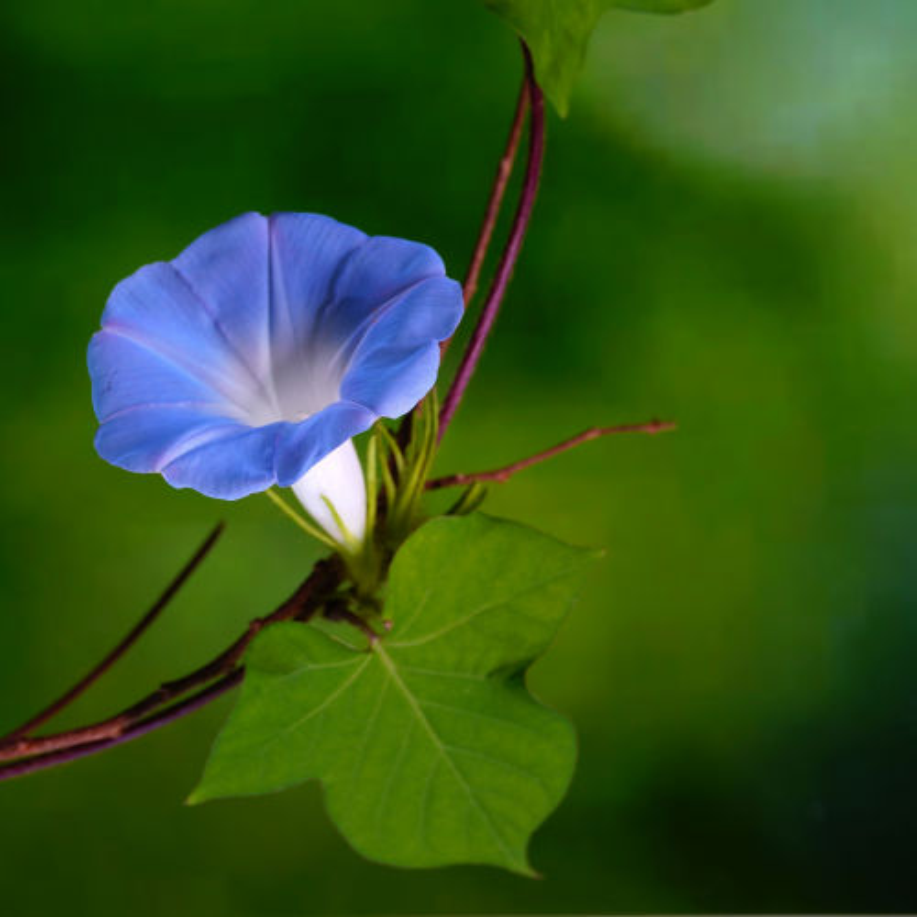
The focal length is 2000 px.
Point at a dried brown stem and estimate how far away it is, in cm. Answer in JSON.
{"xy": [549, 453], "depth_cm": 29.9}
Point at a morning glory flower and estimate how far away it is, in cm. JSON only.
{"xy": [268, 360], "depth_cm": 29.2}
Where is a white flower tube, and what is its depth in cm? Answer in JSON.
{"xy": [338, 492], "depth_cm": 29.1}
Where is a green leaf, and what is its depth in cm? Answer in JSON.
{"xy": [420, 703], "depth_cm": 29.0}
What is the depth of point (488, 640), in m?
0.289
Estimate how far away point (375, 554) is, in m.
0.299
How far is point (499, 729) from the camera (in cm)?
28.8
